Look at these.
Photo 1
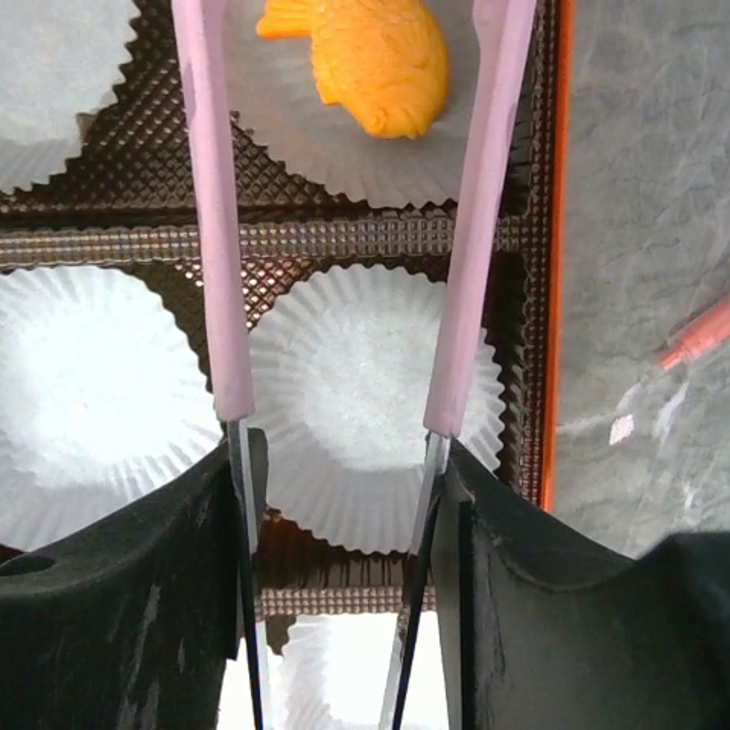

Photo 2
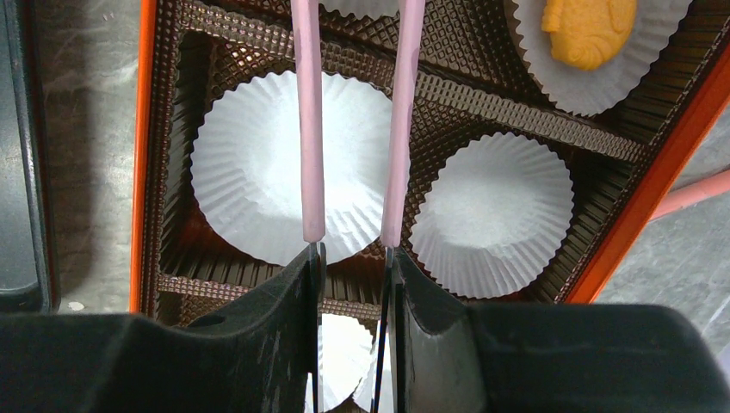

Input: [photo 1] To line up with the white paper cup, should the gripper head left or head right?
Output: left
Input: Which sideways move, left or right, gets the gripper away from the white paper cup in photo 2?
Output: left
